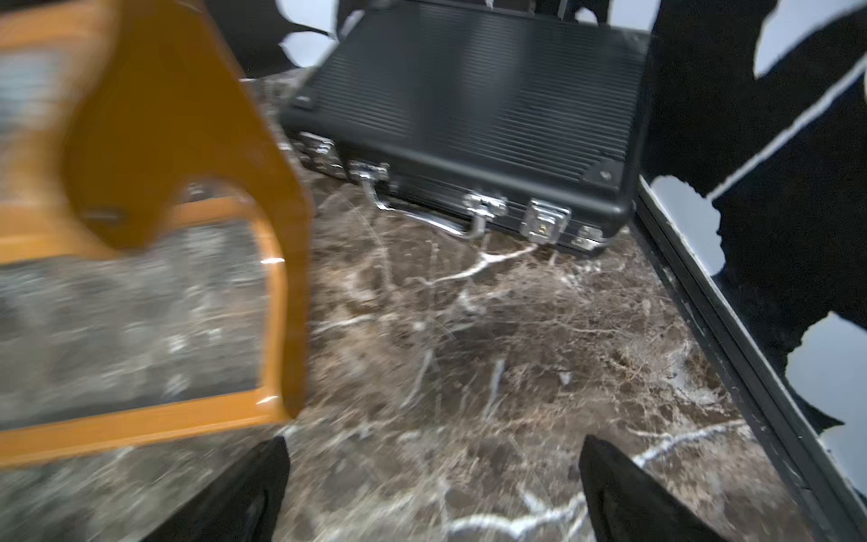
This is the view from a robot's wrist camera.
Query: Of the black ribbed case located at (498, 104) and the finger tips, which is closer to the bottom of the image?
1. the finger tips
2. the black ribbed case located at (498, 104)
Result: 1.
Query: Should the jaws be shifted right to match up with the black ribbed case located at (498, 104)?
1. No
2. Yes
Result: 2.
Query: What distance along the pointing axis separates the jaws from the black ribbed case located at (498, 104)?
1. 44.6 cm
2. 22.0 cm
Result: 2.
